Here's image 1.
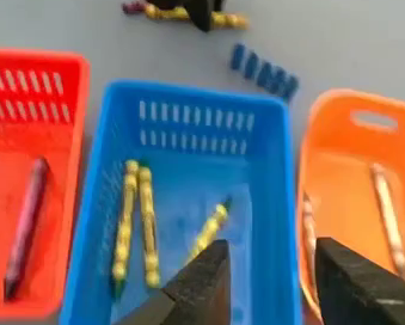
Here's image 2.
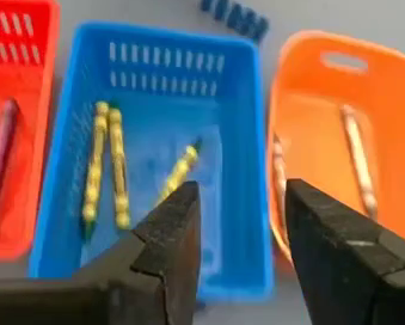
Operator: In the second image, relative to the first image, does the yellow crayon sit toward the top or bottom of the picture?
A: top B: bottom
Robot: A
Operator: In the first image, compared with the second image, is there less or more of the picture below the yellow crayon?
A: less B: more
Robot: A
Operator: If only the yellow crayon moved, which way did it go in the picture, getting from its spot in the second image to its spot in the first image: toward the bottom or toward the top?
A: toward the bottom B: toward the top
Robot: A
